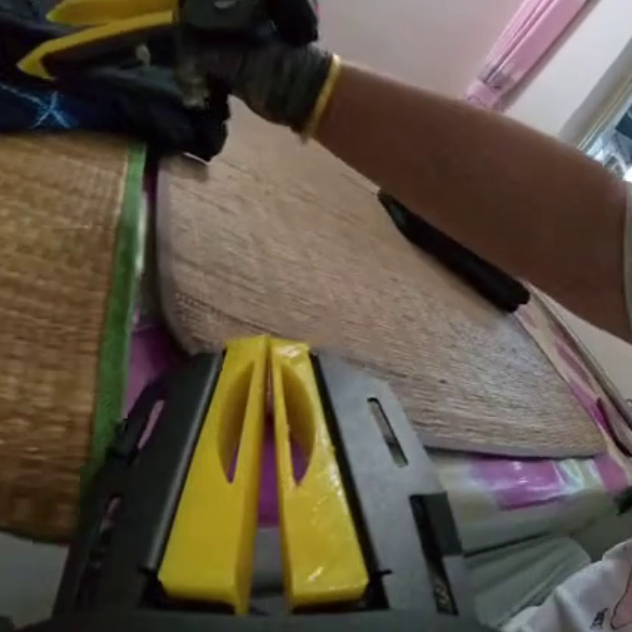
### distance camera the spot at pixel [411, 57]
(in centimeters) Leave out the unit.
254

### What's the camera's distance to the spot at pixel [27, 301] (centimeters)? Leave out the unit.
26

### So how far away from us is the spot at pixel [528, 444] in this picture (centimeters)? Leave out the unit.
66

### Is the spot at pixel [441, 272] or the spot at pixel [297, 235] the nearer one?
spot at pixel [297, 235]

